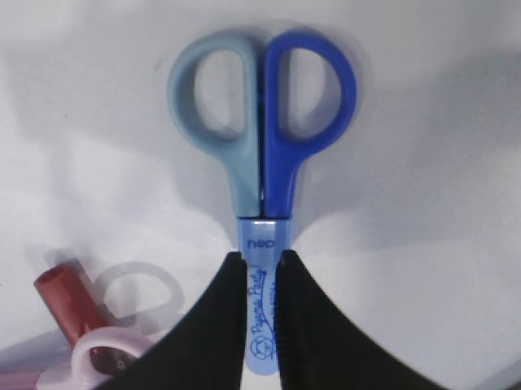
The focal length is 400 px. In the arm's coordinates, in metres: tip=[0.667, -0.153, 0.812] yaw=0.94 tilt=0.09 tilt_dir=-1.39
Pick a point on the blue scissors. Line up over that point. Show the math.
Blue scissors: at (261, 160)
Spot straight below the gripper: (259, 246)
Offset right in the image: about 0.001 m
Offset up in the image: about 0.028 m
Image right, in the arm's axes = (cos(yaw), sin(yaw)) = (cos(0.94), sin(0.94)) = (0.590, 0.808)
Image up, in the arm's axes = (-sin(yaw), cos(yaw)) = (-0.808, 0.590)
Move = offset right * image right + offset up * image up = 0.001 * (0.590, 0.808) + 0.028 * (-0.808, 0.590) = (-0.022, 0.017) m
New position = tip + move = (0.667, -0.153) + (-0.022, 0.017) = (0.645, -0.136) m
Distance to move = sqrt((-0.022)^2 + 0.017^2) = 0.028 m
Lined up to begin with (within 0.02 m)? 0.028 >= 0.02, so no
